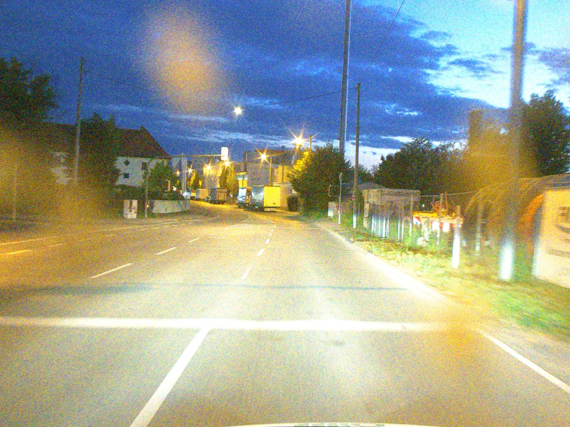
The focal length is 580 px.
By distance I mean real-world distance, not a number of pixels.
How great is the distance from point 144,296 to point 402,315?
4.34m

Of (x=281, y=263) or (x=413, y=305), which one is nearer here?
(x=413, y=305)

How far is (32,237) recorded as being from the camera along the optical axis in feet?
75.7

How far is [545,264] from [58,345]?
8678 mm

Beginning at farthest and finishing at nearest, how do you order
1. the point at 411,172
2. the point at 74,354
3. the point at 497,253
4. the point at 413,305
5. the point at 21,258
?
the point at 411,172 → the point at 21,258 → the point at 497,253 → the point at 413,305 → the point at 74,354

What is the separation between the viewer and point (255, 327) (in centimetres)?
743

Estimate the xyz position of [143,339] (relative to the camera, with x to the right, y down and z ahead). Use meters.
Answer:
(-1.61, 1.37, 6.64)

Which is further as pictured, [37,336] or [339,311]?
[339,311]

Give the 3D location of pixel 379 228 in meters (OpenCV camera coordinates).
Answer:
(5.08, 0.79, 30.71)

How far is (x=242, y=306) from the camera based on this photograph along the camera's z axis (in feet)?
29.2

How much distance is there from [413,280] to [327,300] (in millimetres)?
3498

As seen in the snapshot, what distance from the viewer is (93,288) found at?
10.5 m

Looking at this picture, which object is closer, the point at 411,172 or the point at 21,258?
the point at 21,258

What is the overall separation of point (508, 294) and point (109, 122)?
4478 cm

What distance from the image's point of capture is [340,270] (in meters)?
14.6

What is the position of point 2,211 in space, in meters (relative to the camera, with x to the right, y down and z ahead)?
(-19.02, -0.11, 39.59)

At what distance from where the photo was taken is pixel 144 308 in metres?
8.58

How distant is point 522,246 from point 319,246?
11.7 m

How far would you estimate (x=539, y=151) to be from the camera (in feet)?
123

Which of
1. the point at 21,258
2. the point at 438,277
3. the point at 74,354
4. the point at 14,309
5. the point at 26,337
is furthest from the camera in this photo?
the point at 21,258

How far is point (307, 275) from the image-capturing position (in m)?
13.1

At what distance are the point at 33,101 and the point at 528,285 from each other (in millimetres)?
47197

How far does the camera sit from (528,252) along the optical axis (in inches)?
489
